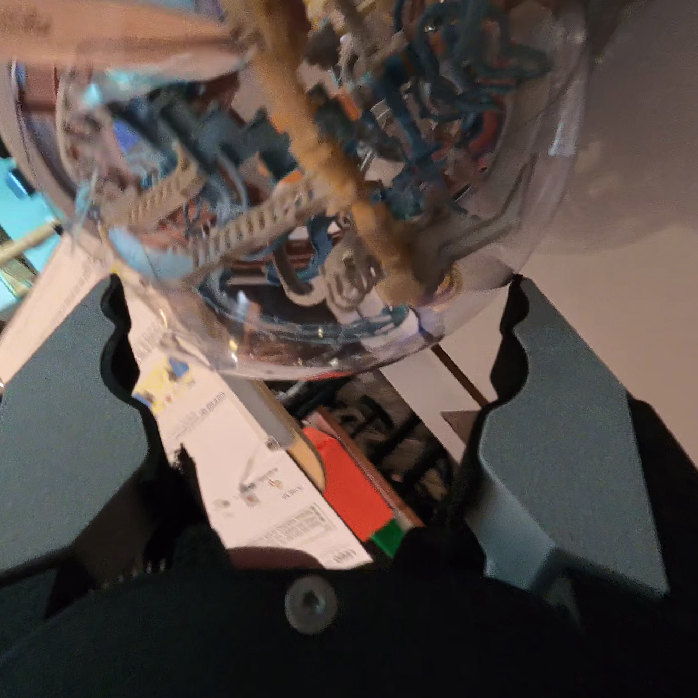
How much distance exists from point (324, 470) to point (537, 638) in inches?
14.37

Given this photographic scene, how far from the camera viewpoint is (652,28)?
14.9cm

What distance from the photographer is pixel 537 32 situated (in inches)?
3.54

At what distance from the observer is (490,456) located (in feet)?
0.245

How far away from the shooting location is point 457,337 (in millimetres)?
382

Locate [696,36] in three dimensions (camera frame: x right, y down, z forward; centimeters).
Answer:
(11.6, -10.7, 14.4)

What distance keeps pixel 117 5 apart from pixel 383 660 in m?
0.109

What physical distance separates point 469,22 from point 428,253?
0.047 meters

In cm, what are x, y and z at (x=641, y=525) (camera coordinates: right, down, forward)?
(4.1, 2.5, 6.7)

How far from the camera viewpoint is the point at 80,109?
8.8cm

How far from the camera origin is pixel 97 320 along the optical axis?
99 mm

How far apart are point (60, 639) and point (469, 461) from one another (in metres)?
0.060

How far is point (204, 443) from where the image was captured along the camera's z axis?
0.436m

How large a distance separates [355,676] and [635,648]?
0.109 ft

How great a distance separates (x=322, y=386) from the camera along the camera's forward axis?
4.943 feet

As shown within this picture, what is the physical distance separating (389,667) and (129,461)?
4.7 cm

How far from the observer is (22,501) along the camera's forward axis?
0.063 meters

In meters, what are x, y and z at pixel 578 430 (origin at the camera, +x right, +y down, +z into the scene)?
(0.040, 0.014, 0.081)
